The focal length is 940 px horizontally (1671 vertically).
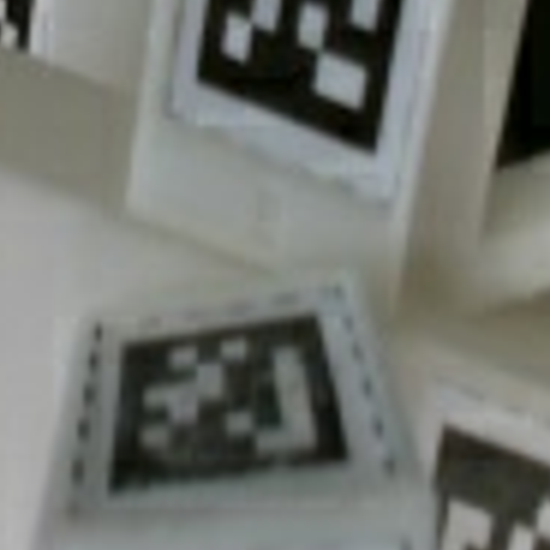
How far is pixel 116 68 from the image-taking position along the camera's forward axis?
0.17 metres

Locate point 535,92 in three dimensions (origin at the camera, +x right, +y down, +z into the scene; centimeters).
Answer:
(5.4, -2.2, 20.7)

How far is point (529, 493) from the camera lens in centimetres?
11.4

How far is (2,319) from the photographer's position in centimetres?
10.2

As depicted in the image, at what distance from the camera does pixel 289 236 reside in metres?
0.10

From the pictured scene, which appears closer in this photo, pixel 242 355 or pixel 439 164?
pixel 242 355

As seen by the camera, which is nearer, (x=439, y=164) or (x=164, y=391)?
(x=164, y=391)

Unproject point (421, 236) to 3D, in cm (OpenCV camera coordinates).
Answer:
(1.7, -0.3, 11.6)

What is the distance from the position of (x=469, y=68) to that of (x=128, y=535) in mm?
60

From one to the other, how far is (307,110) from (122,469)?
3.8cm

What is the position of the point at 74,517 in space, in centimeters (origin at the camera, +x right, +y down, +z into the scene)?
(-1.5, 1.0, 6.9)

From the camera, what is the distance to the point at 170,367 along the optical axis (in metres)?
0.08

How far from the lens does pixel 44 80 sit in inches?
4.71

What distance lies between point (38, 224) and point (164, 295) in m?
0.01

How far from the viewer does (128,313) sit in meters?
0.10

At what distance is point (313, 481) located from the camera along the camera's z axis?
0.07 meters

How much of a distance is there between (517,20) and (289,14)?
0.093 feet

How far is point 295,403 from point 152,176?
0.03 metres

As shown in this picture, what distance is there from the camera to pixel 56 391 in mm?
105
